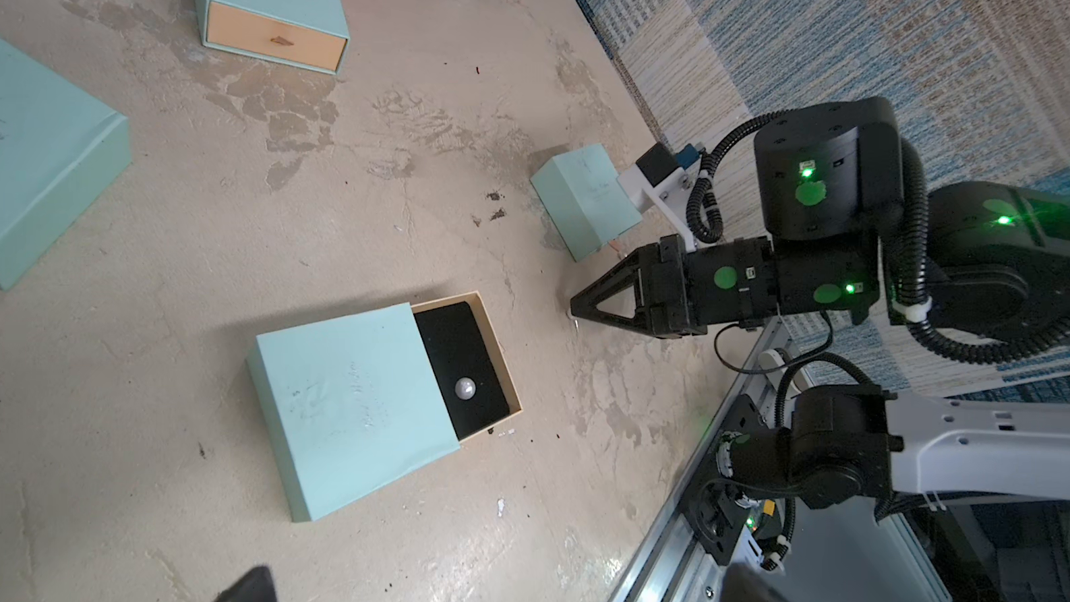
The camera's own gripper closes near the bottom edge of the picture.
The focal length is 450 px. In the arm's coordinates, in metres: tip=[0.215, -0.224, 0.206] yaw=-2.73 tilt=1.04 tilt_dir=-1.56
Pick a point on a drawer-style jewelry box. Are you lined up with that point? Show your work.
Drawer-style jewelry box: pixel (352, 410)
Going straight down, the gripper lands at: (302, 569)
Gap right in the picture ≈ 0.003 m
Gap up in the picture ≈ 0.070 m
Picture right, in the arm's axes = (cos(yaw), sin(yaw)) = (cos(-2.73), sin(-2.73)) = (-0.916, -0.400)
Picture up, in the arm's axes = (-sin(yaw), cos(yaw)) = (0.400, -0.916)
Move = gap right × picture right + gap up × picture up = 0.003 × (-0.916, -0.400) + 0.070 × (0.400, -0.916) = (0.025, -0.065) m
Goal = tip + move = (0.215, -0.224) + (0.025, -0.065) = (0.240, -0.289) m
Length of the move = √(0.025² + (-0.065)²) = 0.070 m
Lined up (within 0.02 m)? 0.070 ≥ 0.02, so no
